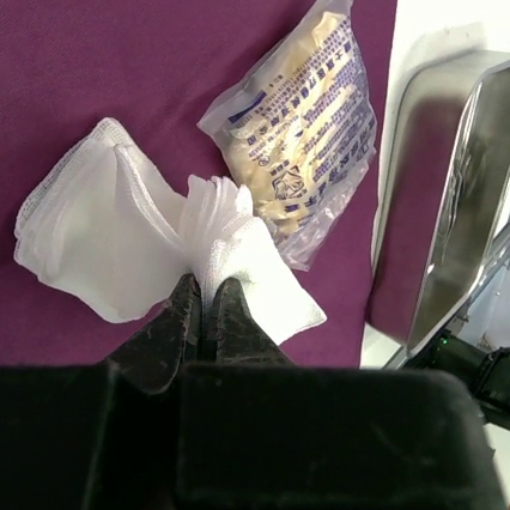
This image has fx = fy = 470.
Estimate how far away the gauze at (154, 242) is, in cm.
16.1
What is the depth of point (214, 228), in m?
0.135
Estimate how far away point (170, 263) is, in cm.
14.7
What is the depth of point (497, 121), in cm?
40.9
